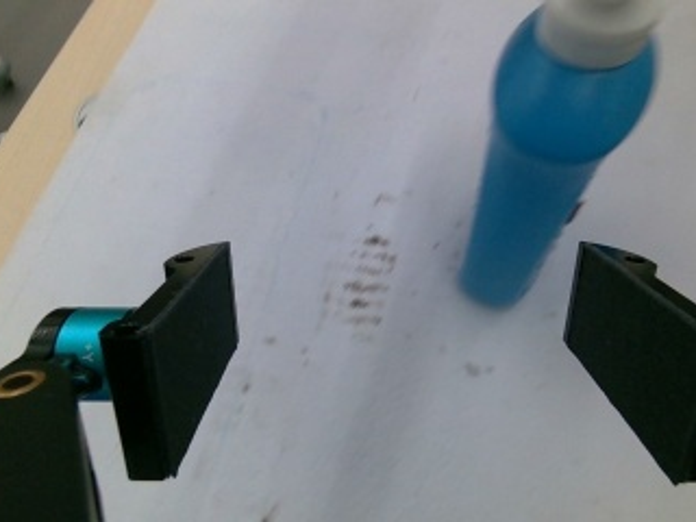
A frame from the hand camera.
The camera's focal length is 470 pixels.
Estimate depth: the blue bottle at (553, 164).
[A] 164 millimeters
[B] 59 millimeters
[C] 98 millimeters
[A]
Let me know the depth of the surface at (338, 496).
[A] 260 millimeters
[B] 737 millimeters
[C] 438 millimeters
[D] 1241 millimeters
[A]
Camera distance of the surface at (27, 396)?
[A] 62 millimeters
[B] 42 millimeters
[A]
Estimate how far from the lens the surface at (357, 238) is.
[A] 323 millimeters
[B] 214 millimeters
[A]
